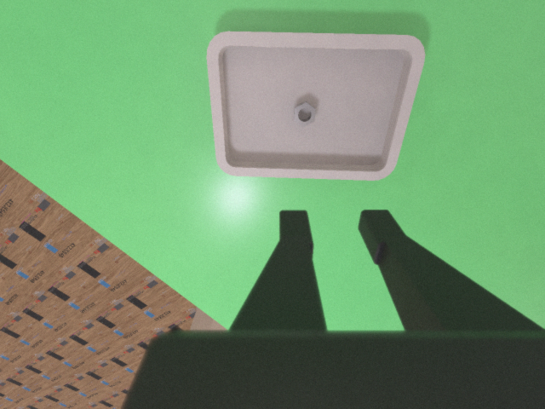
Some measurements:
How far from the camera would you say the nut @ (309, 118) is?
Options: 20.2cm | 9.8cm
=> 20.2cm
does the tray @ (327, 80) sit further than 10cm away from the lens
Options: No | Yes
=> Yes
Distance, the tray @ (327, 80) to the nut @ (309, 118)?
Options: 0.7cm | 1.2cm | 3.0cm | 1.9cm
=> 3.0cm
